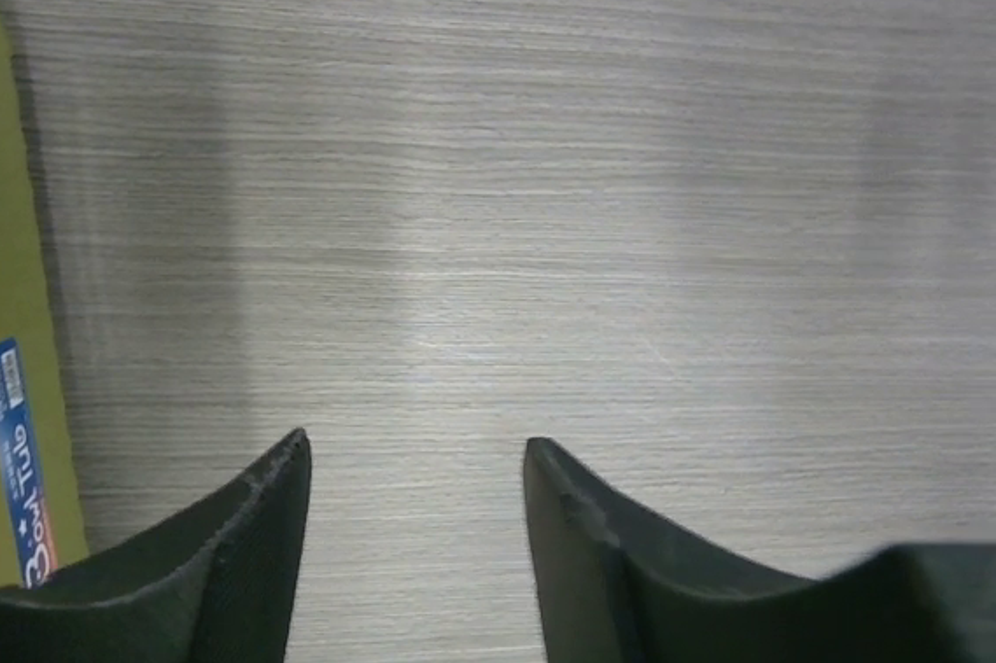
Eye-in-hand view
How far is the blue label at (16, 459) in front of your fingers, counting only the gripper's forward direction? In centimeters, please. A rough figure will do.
Approximately 4 cm
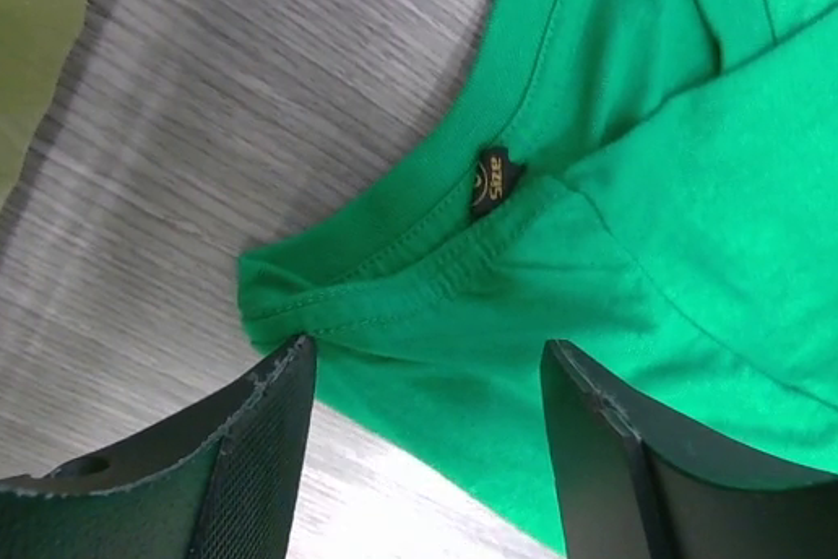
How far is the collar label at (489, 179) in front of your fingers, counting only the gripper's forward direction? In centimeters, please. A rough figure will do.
Approximately 4 cm
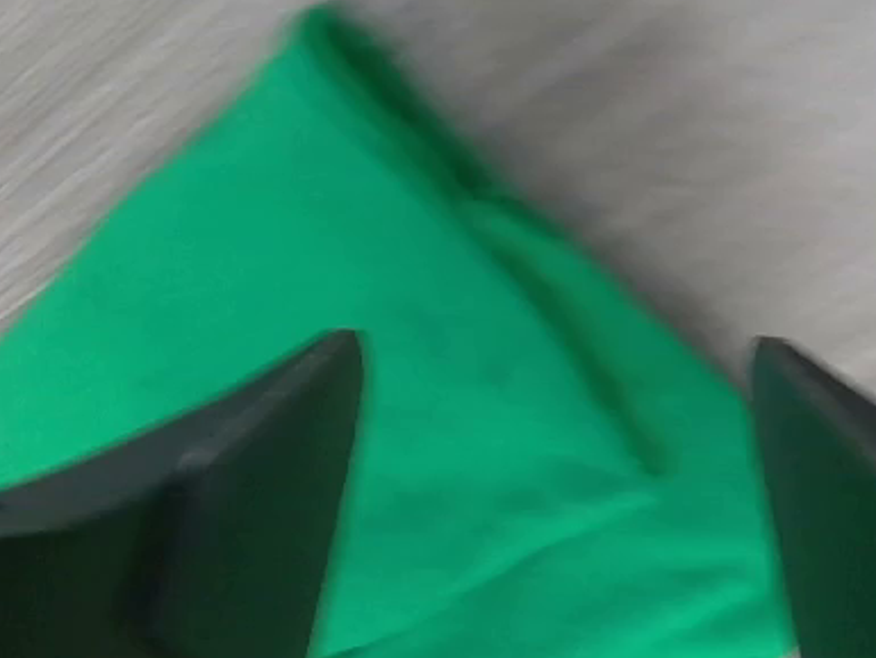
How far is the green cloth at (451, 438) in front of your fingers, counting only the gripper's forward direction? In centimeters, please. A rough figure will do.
Approximately 2 cm
